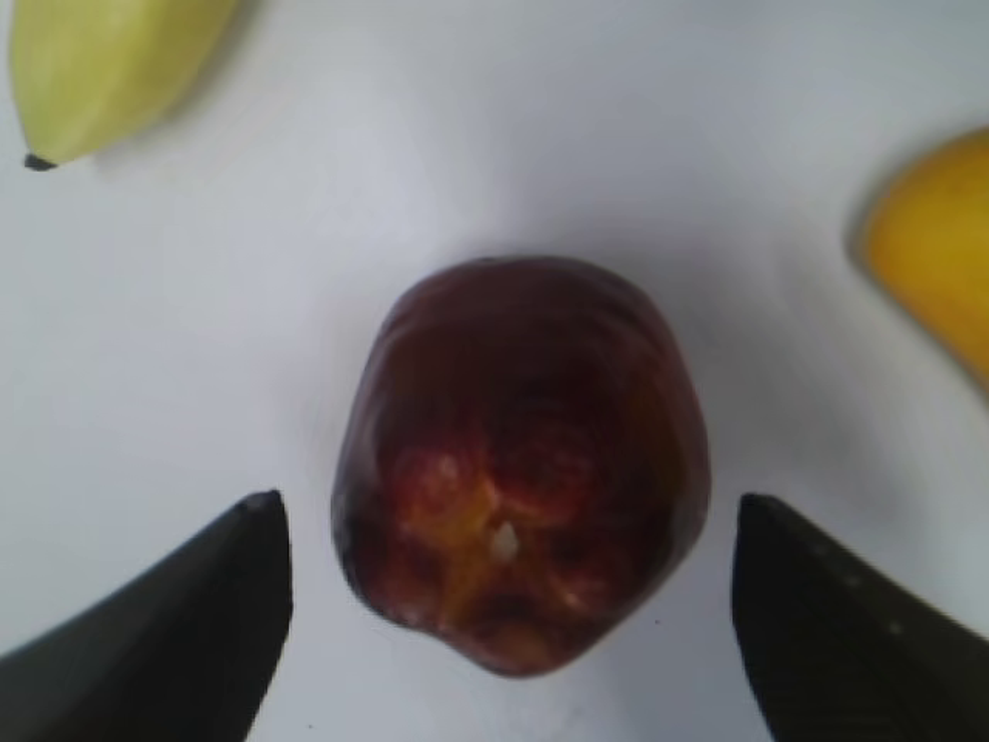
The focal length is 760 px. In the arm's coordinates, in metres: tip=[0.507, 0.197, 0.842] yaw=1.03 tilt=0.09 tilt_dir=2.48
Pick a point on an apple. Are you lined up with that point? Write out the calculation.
Apple: pixel (523, 487)
Where the gripper would land: (513, 554)
Offset right in the picture ≈ 0.001 m
Offset up in the picture ≈ 0.014 m
Picture right, in the arm's axes = (cos(yaw), sin(yaw)) = (cos(1.03), sin(1.03)) = (0.515, 0.857)
Picture up, in the arm's axes = (-sin(yaw), cos(yaw)) = (-0.857, 0.515)
Move = offset right * picture right + offset up * picture up = 0.001 * (0.515, 0.857) + 0.014 * (-0.857, 0.515) = (-0.011, 0.008) m
Target = tip + move = (0.507, 0.197) + (-0.011, 0.008) = (0.496, 0.205) m
Length of the move = sqrt((-0.011)^2 + 0.008^2) = 0.014 m
Lined up (within 0.02 m)? 0.014 < 0.02, so yes
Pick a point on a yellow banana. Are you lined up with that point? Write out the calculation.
Yellow banana: pixel (98, 65)
Where the gripper would land: (513, 554)
Offset right in the picture ≈ -0.077 m
Offset up in the picture ≈ 0.075 m
Picture right, in the arm's axes = (cos(yaw), sin(yaw)) = (cos(1.03), sin(1.03)) = (0.515, 0.857)
Picture up, in the arm's axes = (-sin(yaw), cos(yaw)) = (-0.857, 0.515)
Move = offset right * picture right + offset up * picture up = -0.077 * (0.515, 0.857) + 0.075 * (-0.857, 0.515) = (-0.104, -0.027) m
Target = tip + move = (0.507, 0.197) + (-0.104, -0.027) = (0.403, 0.170) m
Length of the move = sqrt((-0.104)^2 + (-0.027)^2) = 0.107 m
Lined up (within 0.02 m)? 0.107 >= 0.02, so no
